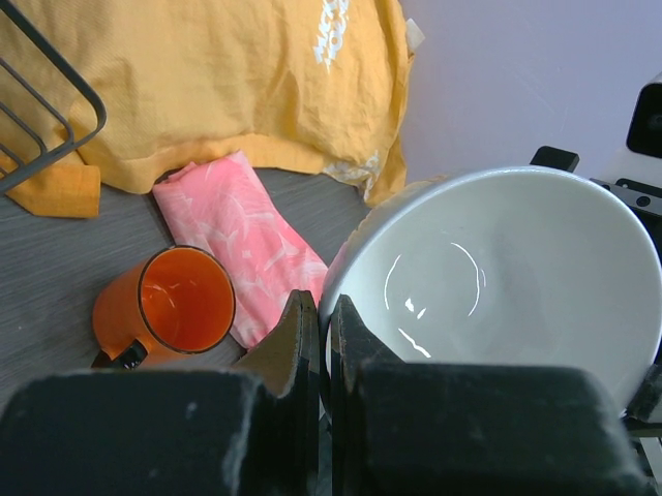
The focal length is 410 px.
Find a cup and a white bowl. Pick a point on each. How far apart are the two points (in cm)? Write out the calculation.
Cup: at (169, 309), depth ≈ 38.2 cm
White bowl: at (513, 266), depth ≈ 17.7 cm
Difference across the image ≈ 23.8 cm
Depth difference = 38.2 − 17.7 = 20.5 cm
Straight-line distance = √(difference across the image² + depth difference²) = √(23.8² + 20.5²) = 31.4 cm
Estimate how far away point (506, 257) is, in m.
0.177
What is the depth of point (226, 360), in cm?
42.8
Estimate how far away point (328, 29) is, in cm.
52.3
